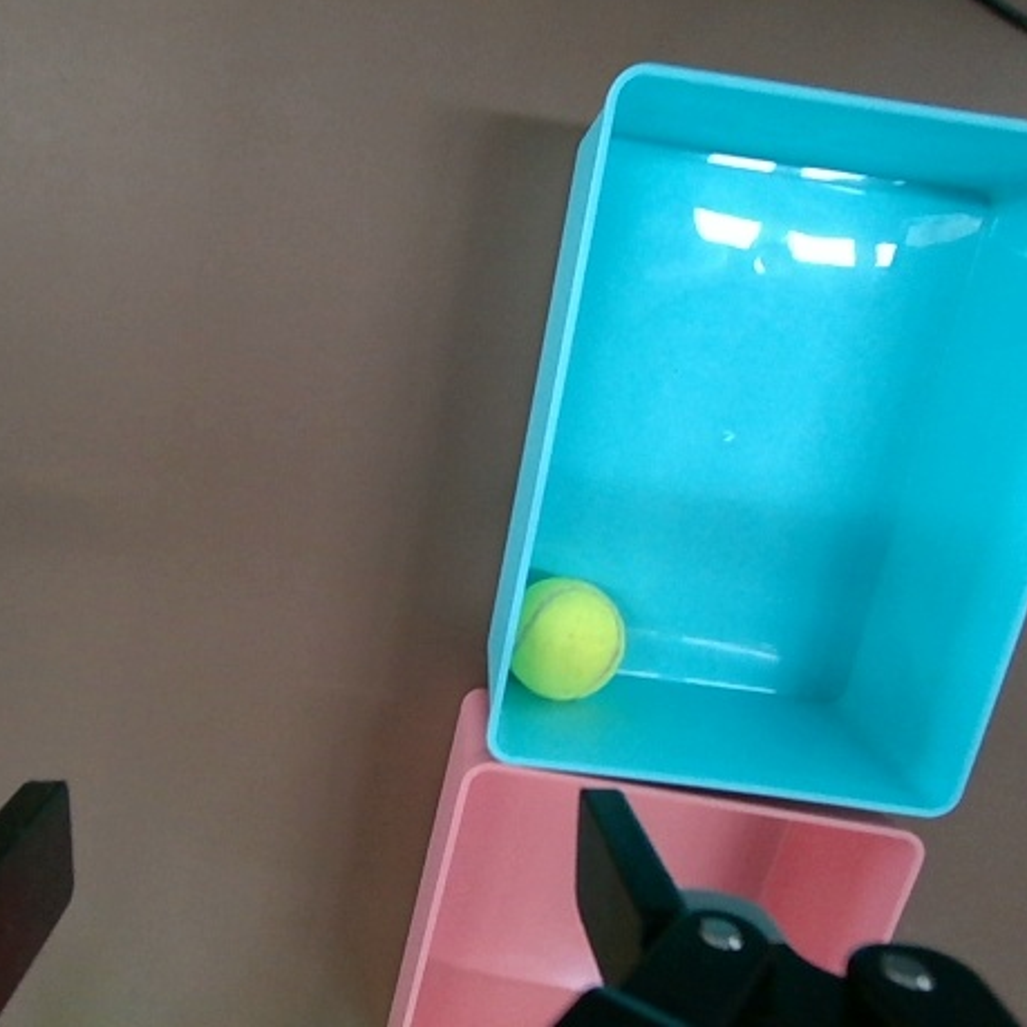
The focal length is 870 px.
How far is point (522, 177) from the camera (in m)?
0.45
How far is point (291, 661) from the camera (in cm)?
51.9
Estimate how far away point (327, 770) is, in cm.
53.8
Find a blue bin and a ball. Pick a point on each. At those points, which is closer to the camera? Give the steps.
Blue bin: at (562, 314), depth ≈ 39.2 cm
Ball: at (567, 638), depth ≈ 45.8 cm
Depths: 39.2 < 45.8
Closer: blue bin
